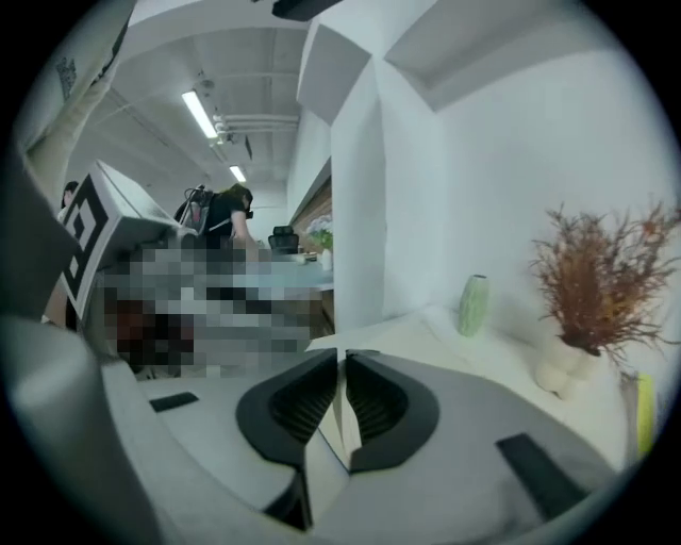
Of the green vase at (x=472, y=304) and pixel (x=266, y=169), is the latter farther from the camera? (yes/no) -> Yes.
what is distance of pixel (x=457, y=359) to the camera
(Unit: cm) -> About 21.8 centimeters.
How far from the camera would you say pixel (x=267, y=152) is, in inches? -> About 110.0 inches.
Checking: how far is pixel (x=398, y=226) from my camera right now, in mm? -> About 334 millimeters.
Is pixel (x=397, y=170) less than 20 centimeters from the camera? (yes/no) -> No.
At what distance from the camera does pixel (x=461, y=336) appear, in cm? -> About 27.0 centimeters.
